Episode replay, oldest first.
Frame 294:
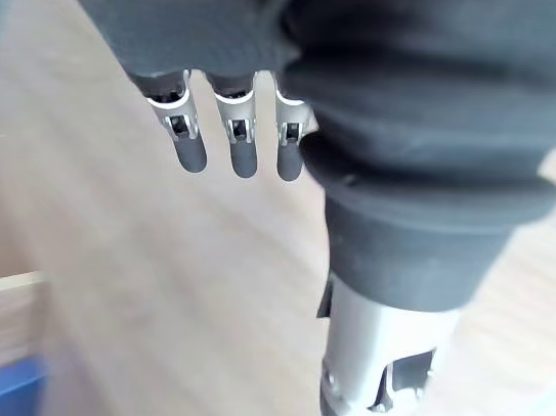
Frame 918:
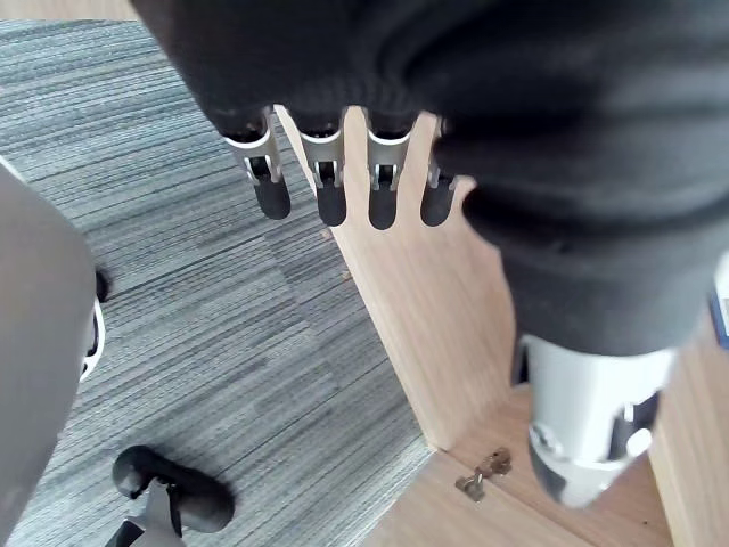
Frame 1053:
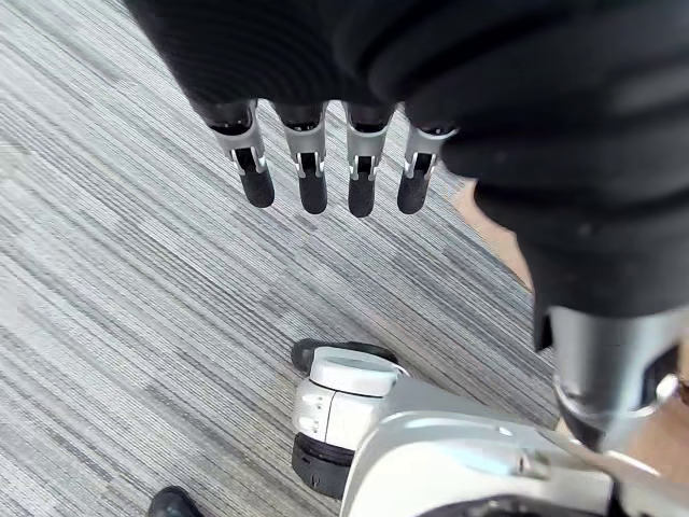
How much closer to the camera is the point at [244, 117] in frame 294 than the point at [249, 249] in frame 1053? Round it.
18 inches

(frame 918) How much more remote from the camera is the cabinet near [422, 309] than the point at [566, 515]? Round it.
Roughly 7 inches

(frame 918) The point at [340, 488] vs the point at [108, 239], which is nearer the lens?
The point at [108, 239]

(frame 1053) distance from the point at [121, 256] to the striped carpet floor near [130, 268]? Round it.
Roughly 1 inch

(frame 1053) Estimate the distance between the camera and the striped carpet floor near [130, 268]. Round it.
Roughly 22 inches

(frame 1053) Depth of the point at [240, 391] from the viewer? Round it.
Roughly 22 inches

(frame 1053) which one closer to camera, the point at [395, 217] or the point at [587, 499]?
The point at [587, 499]

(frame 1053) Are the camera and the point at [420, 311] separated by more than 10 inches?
Yes

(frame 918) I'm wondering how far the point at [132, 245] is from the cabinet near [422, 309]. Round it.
Roughly 19 inches

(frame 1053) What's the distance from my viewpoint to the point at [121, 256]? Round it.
Roughly 22 inches

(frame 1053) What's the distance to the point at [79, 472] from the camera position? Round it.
Roughly 19 inches

